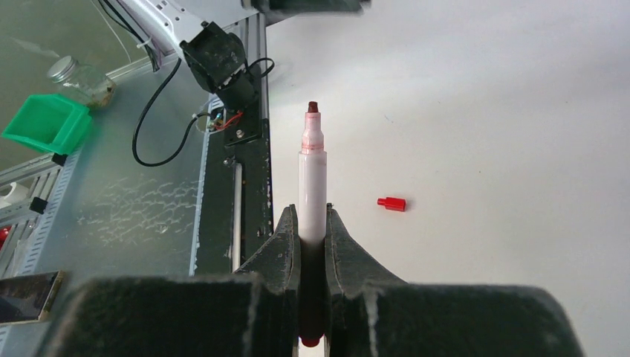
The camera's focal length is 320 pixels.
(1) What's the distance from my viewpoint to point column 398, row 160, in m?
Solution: 0.437m.
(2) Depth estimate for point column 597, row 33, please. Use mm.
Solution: 438mm.
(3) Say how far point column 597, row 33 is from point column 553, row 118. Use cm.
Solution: 16.3cm.
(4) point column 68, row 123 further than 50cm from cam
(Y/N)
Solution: Y.
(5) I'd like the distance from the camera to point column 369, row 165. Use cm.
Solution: 44.8cm.
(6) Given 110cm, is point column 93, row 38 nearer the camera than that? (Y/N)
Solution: Y.
